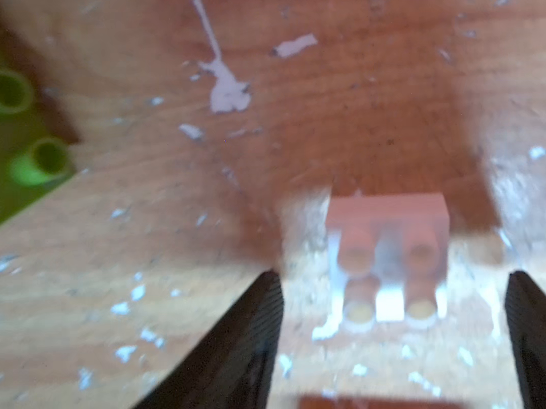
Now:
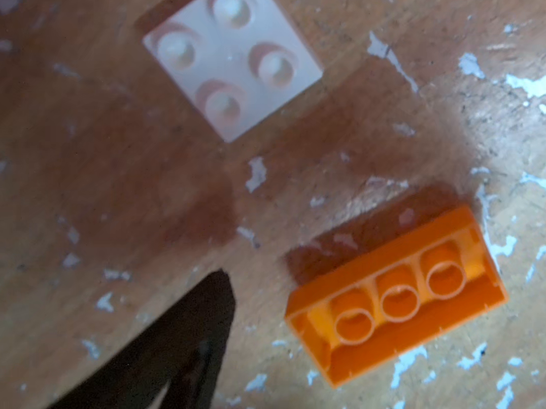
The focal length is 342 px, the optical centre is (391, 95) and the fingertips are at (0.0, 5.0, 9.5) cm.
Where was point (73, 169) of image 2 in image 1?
[179, 246]
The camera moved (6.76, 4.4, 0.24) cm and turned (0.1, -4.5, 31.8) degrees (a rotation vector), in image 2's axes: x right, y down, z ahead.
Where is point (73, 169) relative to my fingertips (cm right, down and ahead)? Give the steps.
Match in image 1: (179, 246)
Lens distortion: small
Without the rotation = (179, 246) rotated by (-0.1, 4.5, -31.8) degrees = (319, 321)
Parallax in x = 319 - 73 = 246 px
Pixels from centre = 319 - 391 = -72 px
Depth = (focal length * move right - pixels from centre * move ahead) / parallax = (342 * 6.76 - (-72) * 0.24) / 246 = (2311.92 - (-17.28)) / 246 = 2329.2 / 246 = 9.5 cm
Right of the camera ≈ -8.9 cm
Down from the camera ≈ 1.9 cm
Offset = (right, down, depth) - fingertips = (-8.9, 1.9, 9.5) - (0.0, 5.0, 9.5) = (-8.9, -3.1, 0.0) cm
Is that point where the fingertips would close? no
